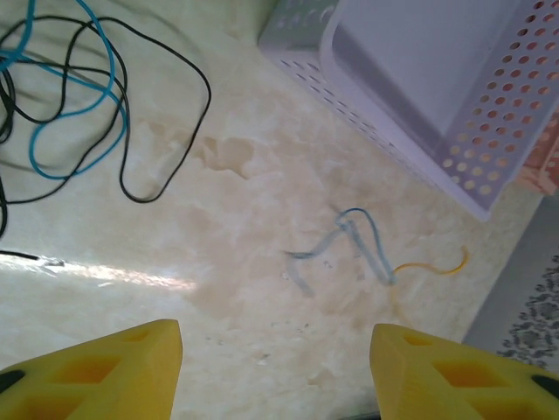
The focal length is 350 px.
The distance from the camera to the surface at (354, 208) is 13.1 inches.
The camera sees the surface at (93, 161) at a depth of 7.8 inches.
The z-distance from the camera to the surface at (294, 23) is 7.5 inches.
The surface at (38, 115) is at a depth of 7.0 inches.
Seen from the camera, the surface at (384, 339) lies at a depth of 3.3 inches.
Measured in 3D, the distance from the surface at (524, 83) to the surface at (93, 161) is 14.8 inches.
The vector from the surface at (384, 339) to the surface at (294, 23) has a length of 6.8 inches.
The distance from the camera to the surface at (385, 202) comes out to 14.0 inches.
